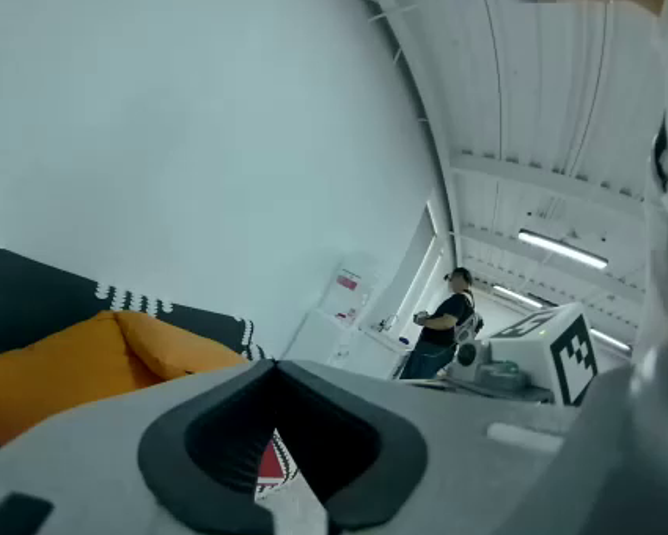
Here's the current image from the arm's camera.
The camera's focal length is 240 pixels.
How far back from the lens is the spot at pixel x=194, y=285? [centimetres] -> 91 centimeters.
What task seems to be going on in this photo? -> The exact task isn't clear, but a gripper seems to be moving around a room while someone stands in the background.
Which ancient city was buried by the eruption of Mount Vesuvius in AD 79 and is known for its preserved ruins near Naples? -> Pompeii was buried by that eruption.
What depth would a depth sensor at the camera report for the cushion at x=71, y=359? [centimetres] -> 36 centimeters.
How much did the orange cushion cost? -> The photo can't show what the orange cushion cost, so I can't tell.
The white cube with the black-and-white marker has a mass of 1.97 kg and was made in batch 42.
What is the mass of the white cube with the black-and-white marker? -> The white cube has a mass of 1.97 kg.
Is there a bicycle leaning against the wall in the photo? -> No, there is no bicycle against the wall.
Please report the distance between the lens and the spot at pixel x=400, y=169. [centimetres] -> 205 centimeters.
